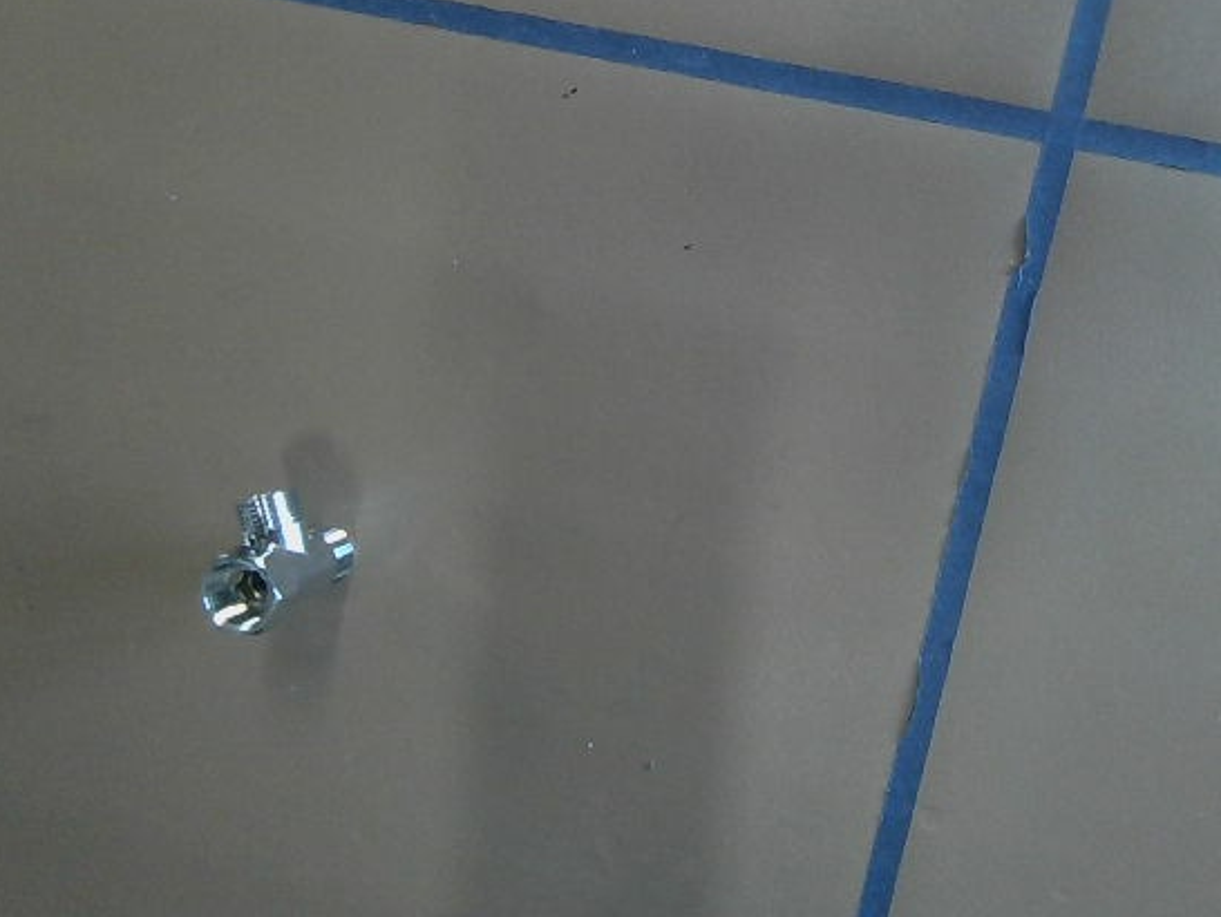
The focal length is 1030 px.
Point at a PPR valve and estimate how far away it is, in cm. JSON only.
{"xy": [287, 560], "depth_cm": 32.5}
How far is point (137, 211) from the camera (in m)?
0.368
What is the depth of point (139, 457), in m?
0.373
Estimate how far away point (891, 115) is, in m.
0.333
